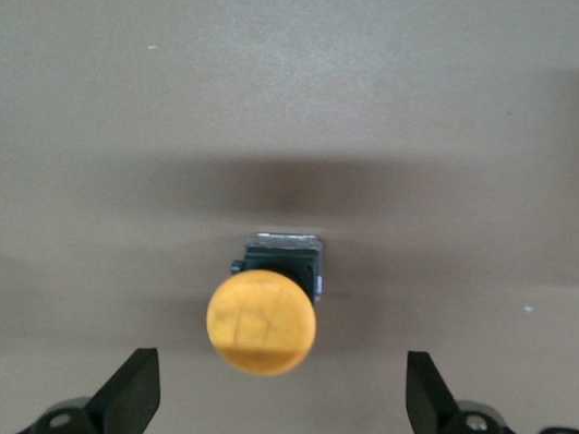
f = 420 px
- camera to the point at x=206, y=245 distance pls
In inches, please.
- 8.9 inches
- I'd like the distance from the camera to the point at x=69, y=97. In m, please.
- 0.214 metres
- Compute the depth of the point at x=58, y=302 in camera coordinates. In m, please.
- 0.239 metres
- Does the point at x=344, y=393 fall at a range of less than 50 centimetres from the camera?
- yep
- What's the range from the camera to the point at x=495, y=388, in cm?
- 23.5 centimetres
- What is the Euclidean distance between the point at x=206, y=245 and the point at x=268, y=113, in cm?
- 7.6 centimetres
